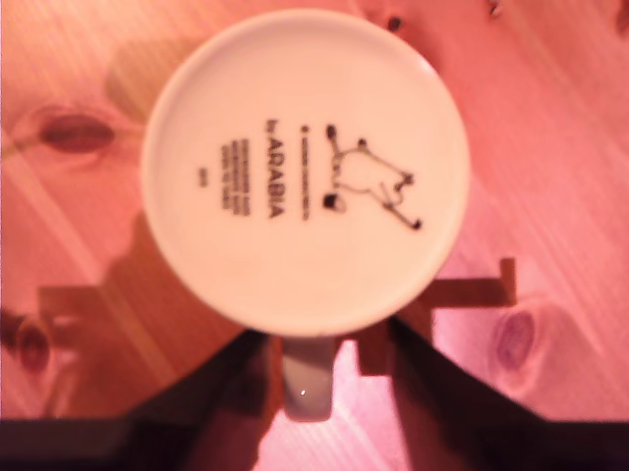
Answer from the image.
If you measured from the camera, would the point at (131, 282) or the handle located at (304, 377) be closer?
handle located at (304, 377)
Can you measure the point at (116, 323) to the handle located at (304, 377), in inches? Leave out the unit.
3.7
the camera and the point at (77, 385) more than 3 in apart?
yes
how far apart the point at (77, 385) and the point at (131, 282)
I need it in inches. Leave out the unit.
1.7
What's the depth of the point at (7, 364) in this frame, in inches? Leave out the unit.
6.7
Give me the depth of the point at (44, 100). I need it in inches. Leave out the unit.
6.8
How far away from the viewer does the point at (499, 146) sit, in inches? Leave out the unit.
6.9
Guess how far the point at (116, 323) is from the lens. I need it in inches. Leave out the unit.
6.8
